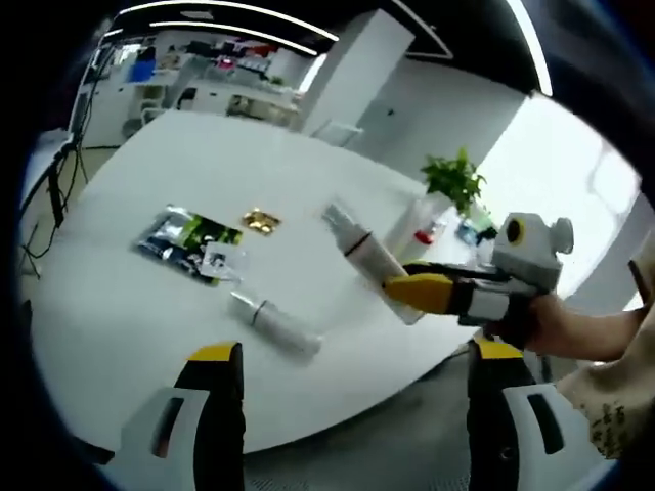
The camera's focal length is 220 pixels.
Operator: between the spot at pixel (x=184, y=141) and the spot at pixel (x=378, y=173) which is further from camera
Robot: spot at pixel (x=378, y=173)
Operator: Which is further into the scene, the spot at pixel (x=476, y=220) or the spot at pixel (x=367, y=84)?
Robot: spot at pixel (x=367, y=84)
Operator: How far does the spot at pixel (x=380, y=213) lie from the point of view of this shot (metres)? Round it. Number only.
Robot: 0.7
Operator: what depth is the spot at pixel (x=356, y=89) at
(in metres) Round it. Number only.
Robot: 2.2
